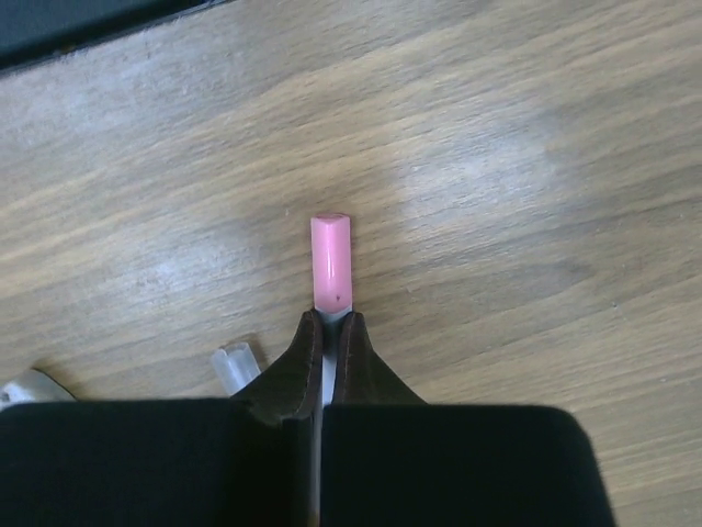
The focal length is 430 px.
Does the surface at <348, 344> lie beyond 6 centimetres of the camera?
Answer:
yes
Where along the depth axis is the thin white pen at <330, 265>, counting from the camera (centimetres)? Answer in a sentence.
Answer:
The thin white pen at <330, 265> has a depth from the camera of 13.7 centimetres.
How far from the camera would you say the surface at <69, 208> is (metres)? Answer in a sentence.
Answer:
The camera sees the surface at <69, 208> at a depth of 0.140 metres.
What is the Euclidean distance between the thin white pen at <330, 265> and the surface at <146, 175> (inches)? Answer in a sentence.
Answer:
The distance separating the thin white pen at <330, 265> and the surface at <146, 175> is roughly 2.6 inches.
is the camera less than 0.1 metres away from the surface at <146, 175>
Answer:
no
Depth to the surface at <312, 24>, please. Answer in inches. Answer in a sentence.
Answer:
The range from the camera to the surface at <312, 24> is 4.9 inches.
